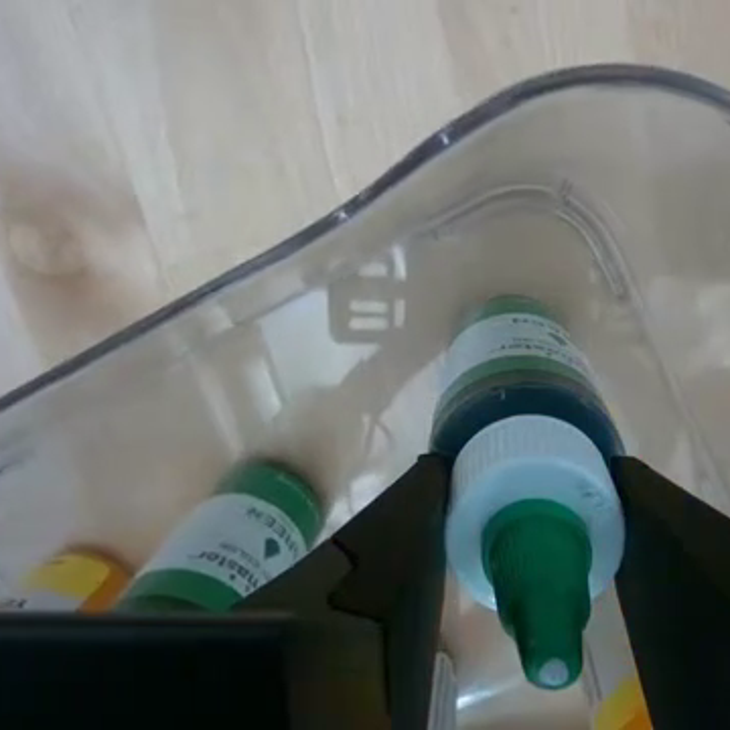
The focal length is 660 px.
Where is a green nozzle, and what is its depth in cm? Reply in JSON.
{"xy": [534, 534], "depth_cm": 8.6}
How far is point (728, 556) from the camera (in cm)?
7.1
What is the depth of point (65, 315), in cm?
19.2
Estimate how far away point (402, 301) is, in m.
0.189
